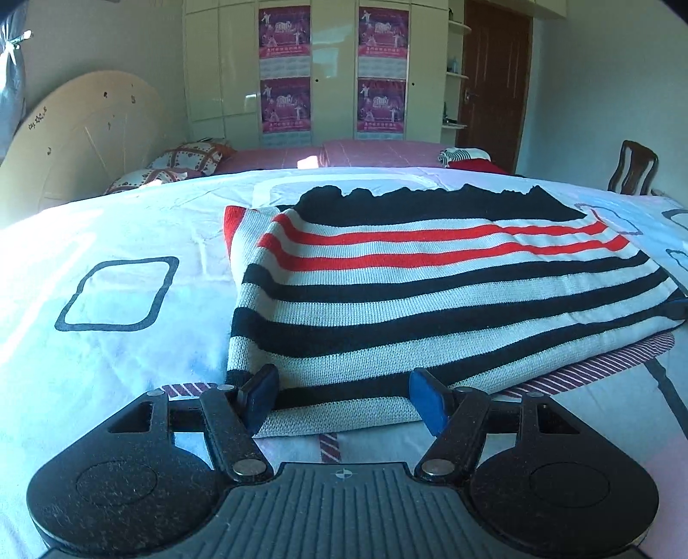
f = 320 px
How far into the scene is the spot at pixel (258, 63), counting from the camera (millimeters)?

1874

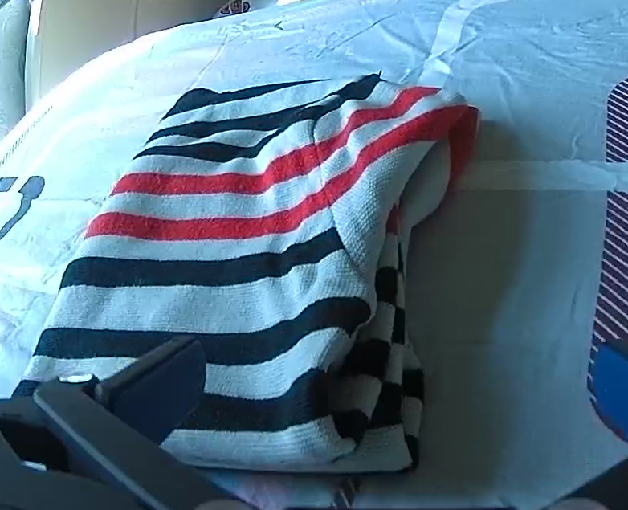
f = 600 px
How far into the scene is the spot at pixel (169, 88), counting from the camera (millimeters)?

619

